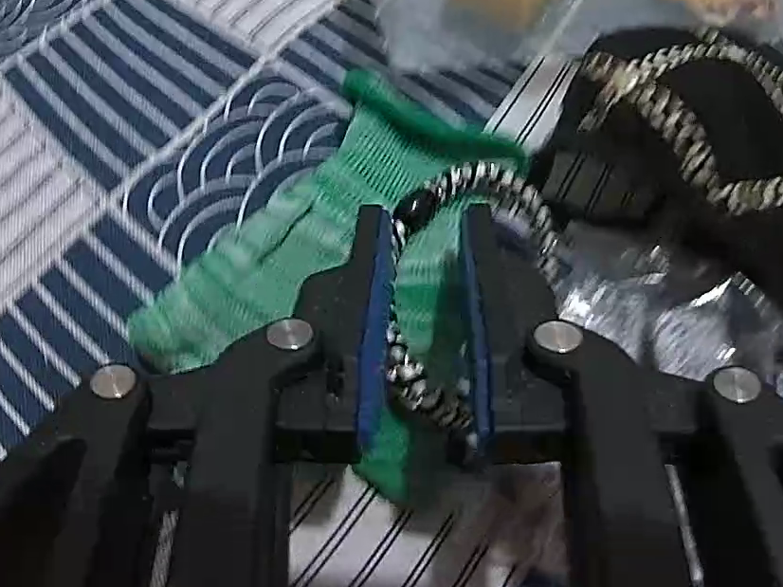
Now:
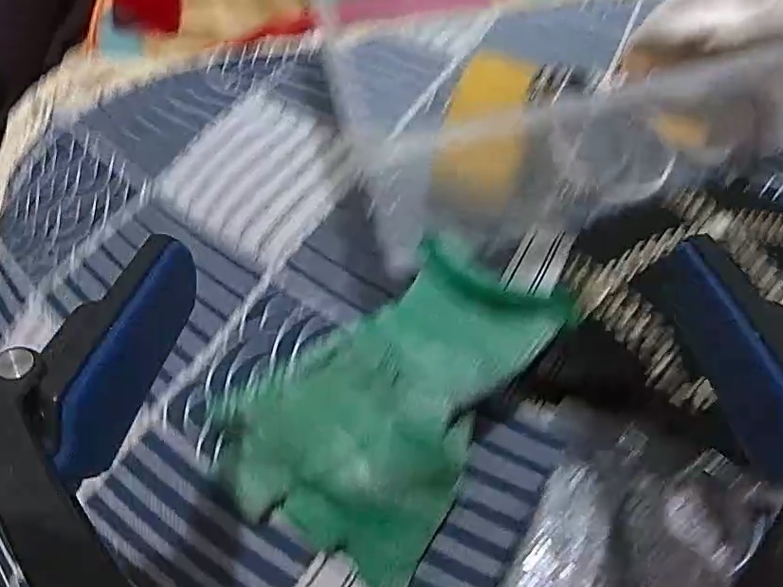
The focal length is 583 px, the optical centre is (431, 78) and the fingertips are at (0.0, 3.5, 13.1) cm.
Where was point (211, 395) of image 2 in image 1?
[182, 182]
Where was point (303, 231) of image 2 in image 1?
[300, 26]
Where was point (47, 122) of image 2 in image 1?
out of view
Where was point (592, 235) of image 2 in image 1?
[610, 41]
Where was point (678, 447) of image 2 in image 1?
[702, 269]
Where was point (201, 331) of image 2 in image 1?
[182, 112]
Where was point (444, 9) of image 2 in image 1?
out of view
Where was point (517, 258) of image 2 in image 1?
[522, 81]
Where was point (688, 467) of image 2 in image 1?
[712, 293]
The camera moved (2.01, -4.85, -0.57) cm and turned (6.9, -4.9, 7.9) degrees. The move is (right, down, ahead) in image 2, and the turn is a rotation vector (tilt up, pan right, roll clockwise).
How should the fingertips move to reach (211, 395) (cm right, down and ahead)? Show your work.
Same point in image 1: (182, 182)
Lens distortion: too large to triangulate
Depth ~ 16.5 cm
Right of the camera ~ -7.4 cm
Down from the camera ~ 10.7 cm
Offset = (right, down, depth) - fingertips = (-7.4, 10.7, 16.5) - (0.0, 3.5, 13.1) = (-7.4, 7.2, 3.4) cm
Between the fingers? no
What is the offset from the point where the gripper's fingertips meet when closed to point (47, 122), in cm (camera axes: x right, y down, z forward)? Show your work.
Same point in image 1: out of view, so can't triangulate
Depth ~ 26.9 cm
Right of the camera ~ -21.0 cm
Down from the camera ~ 2.4 cm
Offset = (right, down, depth) - fingertips = (-21.0, 2.4, 26.9) - (0.0, 3.5, 13.1) = (-21.0, -1.1, 13.8) cm
Between the fingers? no
